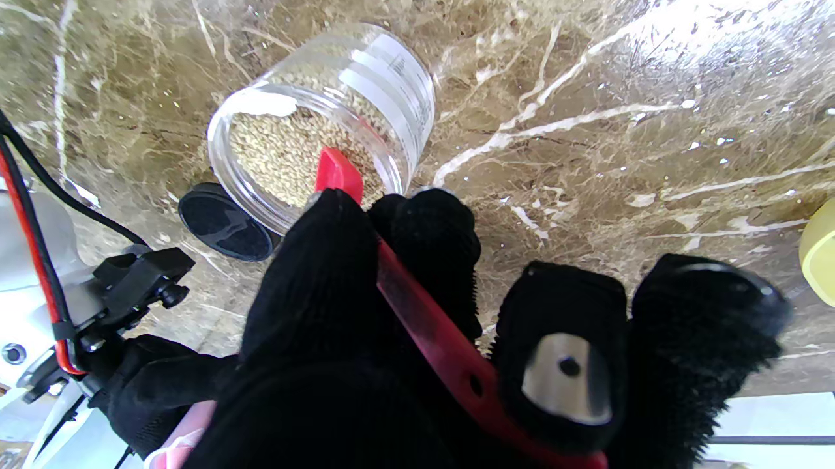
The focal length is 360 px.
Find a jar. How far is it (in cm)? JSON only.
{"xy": [326, 124], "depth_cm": 14.5}
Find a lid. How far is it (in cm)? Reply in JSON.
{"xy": [225, 223], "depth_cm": 32.1}
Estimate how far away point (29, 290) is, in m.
0.199
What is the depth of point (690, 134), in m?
0.199
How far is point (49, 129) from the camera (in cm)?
29.0
